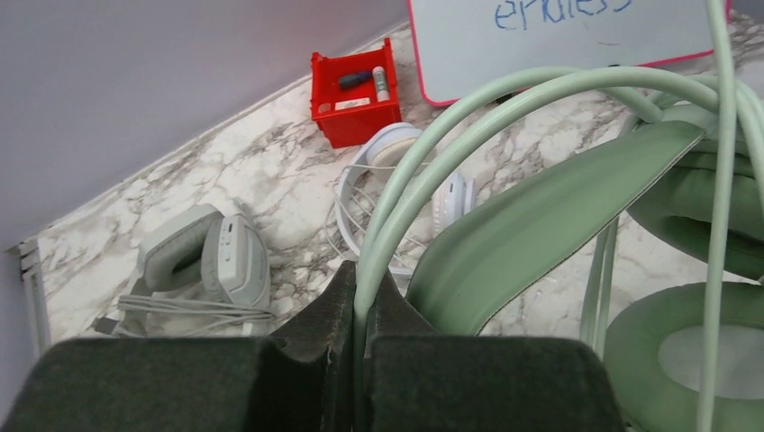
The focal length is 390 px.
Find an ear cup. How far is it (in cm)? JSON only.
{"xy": [213, 288], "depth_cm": 41.3}
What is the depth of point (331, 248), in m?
0.52
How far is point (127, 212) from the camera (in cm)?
60.4
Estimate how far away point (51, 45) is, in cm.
47.5
